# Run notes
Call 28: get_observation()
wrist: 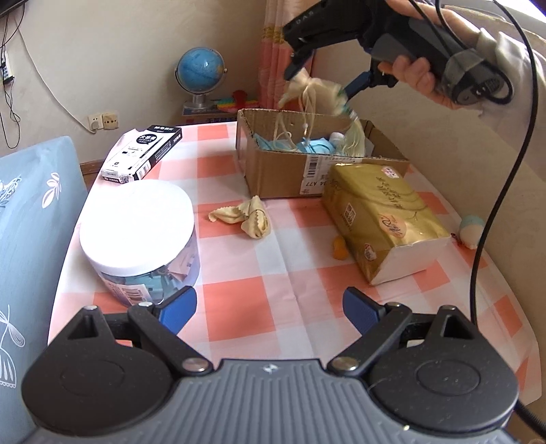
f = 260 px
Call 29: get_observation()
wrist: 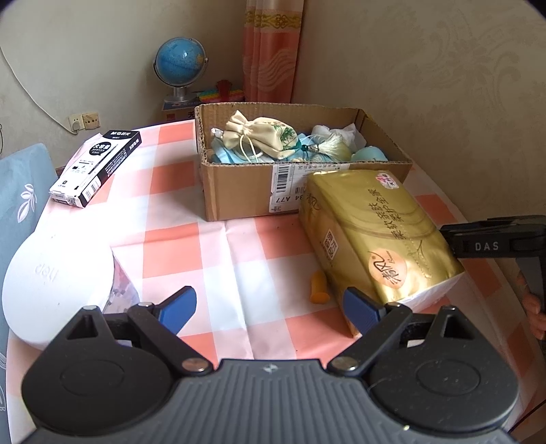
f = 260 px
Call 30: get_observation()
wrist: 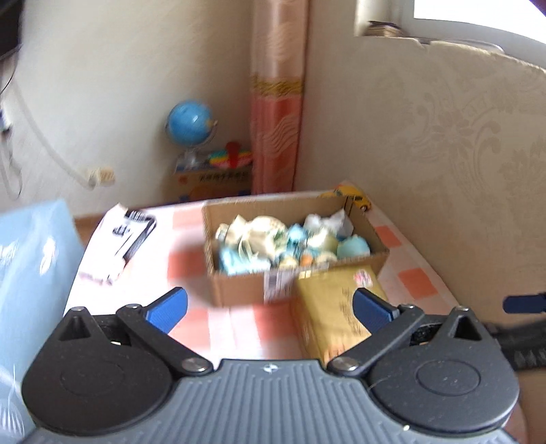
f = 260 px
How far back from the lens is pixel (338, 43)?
~52.2cm.
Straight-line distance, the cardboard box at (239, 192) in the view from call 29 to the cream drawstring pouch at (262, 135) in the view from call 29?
~6.6cm.
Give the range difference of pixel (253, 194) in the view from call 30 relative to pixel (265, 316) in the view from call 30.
~76.8cm.
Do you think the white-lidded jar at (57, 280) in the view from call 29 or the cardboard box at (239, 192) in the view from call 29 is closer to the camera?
The white-lidded jar.
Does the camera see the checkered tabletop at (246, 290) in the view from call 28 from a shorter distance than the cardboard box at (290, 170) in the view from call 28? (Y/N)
Y.
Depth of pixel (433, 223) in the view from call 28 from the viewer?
~22.9cm.
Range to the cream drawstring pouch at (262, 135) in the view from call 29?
~24.0cm.
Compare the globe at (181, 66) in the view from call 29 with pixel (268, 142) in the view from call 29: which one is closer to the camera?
Pixel (268, 142) in the view from call 29.
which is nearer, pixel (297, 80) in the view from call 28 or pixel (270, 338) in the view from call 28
Pixel (270, 338) in the view from call 28.
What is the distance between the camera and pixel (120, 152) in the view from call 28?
~33.5cm.
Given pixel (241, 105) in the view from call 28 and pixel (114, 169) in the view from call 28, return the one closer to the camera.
Pixel (114, 169) in the view from call 28.
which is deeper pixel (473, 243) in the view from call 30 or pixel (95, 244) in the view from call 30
Pixel (95, 244) in the view from call 30.
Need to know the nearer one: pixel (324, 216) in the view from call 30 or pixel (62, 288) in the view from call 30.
Pixel (324, 216) in the view from call 30.
